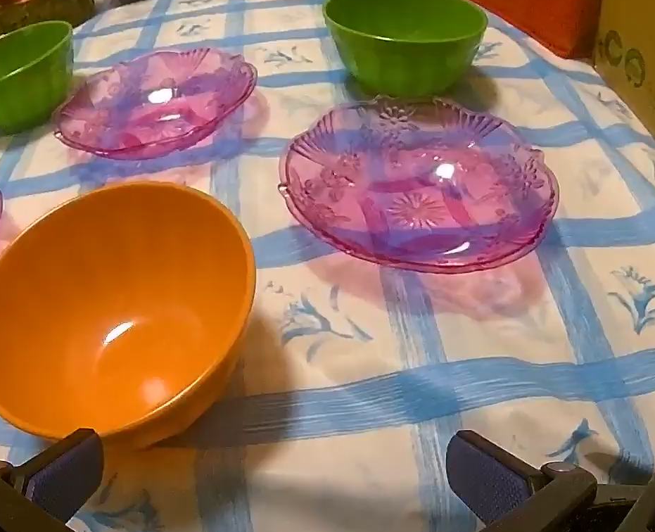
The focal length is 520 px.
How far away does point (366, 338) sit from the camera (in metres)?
0.29

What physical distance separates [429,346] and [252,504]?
0.12m

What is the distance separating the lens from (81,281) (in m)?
0.29

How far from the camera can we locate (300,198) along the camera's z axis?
0.34 meters

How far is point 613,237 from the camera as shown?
0.35 m

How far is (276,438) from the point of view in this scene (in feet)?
0.84

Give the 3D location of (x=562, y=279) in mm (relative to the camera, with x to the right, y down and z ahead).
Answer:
(155, 6, 323)

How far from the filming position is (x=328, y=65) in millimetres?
521

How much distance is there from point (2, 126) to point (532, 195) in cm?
50.7

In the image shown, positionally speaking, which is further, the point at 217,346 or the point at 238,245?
the point at 217,346

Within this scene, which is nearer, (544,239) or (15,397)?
(15,397)

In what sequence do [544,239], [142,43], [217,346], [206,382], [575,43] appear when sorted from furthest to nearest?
[142,43] > [575,43] > [544,239] > [217,346] > [206,382]

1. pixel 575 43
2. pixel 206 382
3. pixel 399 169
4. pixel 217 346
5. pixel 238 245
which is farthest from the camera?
pixel 575 43

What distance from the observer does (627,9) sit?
1.434 feet

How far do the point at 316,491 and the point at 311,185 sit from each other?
20.5 cm

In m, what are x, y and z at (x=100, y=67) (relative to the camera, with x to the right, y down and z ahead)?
(-0.265, -0.244, 0.559)

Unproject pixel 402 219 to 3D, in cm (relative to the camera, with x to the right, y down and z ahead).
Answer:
(5.2, -3.3, 36.3)

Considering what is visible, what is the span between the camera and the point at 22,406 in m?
0.22

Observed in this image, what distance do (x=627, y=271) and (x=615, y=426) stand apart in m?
0.13

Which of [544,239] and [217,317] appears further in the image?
[544,239]

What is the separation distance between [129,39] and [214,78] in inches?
9.00

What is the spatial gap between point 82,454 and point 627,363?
11.64 inches

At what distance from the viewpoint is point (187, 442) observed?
255 millimetres
